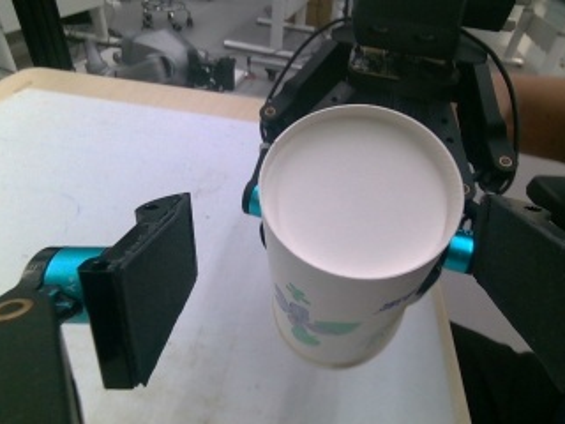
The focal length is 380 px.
The spot at column 30, row 108 sits deeper in the scene than the spot at column 57, row 274, by 0.40 metres.
The 3D distance between the spot at column 233, row 177 and the spot at column 57, row 274 comes to 0.32 metres.
The spot at column 396, row 135 and the spot at column 30, row 108 are 0.51 metres apart.
The distance from the camera to the spot at column 233, row 177 minus the distance to the spot at column 396, row 135 comes out to 0.29 metres.
